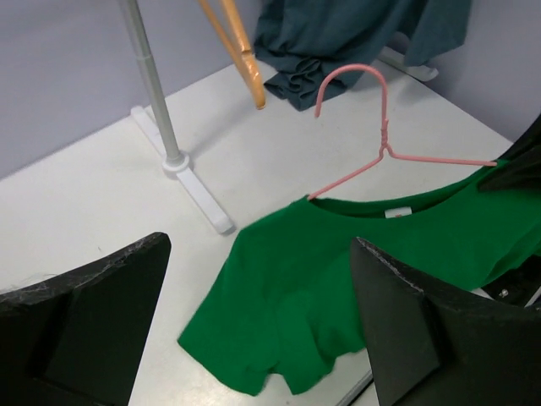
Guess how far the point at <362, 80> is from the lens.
0.805 m
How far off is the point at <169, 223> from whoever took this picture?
0.604 m
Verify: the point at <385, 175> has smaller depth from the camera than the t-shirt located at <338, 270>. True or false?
false
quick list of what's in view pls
green shirt, pink hanger, wooden hanger, metal stand, dark teal cloth, black gripper fingers
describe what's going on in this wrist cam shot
A green shirt is held up with a pink wire hanger partly in its neckline, above a white surface with a metal stand and dark teal cloth behind.
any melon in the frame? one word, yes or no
No
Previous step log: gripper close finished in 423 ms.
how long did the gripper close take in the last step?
The gripper close took 423 ms.
